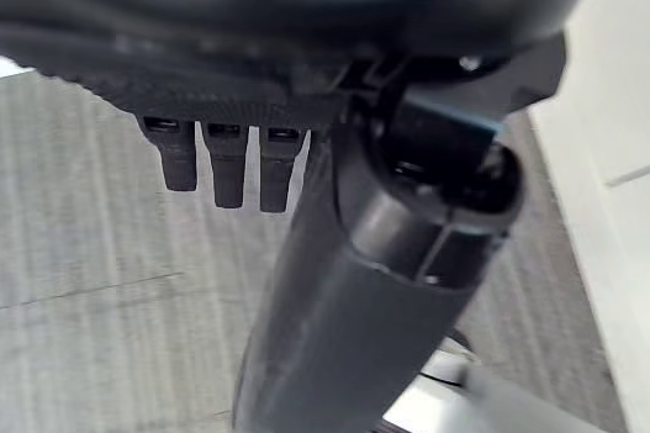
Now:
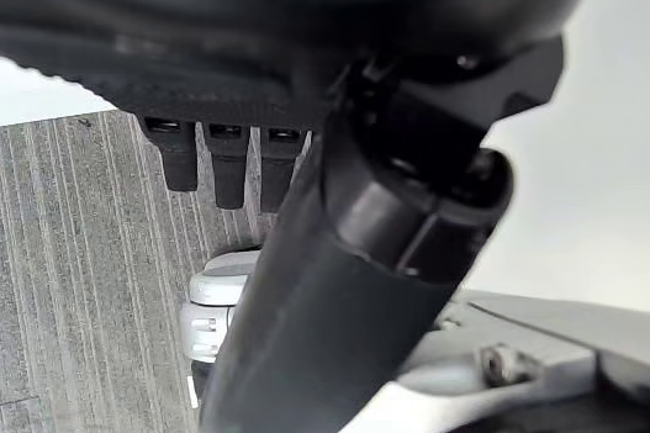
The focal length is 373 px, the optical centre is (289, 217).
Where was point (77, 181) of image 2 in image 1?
hidden
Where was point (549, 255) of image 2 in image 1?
out of view
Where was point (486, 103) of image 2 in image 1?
on the gripper
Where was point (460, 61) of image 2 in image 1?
on the gripper
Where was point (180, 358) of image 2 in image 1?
hidden
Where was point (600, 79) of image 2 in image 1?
out of view
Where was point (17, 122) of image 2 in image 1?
hidden
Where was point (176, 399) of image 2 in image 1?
hidden
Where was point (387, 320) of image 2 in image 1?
on the gripper
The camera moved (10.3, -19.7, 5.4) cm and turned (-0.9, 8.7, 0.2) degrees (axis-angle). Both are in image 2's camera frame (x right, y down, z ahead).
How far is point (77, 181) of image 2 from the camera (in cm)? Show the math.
In image 1: hidden, so can't triangulate
Depth by eye: about 64.3 cm
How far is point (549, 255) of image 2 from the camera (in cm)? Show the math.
In image 1: out of view, so can't triangulate
Depth by eye: about 41.2 cm
